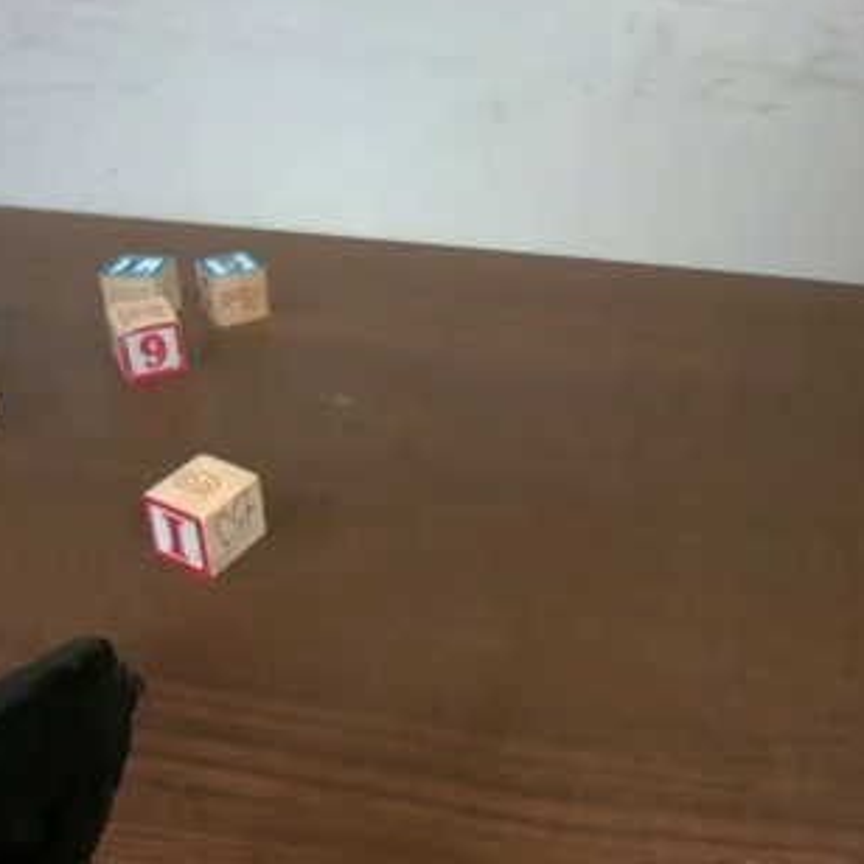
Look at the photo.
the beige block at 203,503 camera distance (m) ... 0.331
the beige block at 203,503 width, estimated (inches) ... 1.8
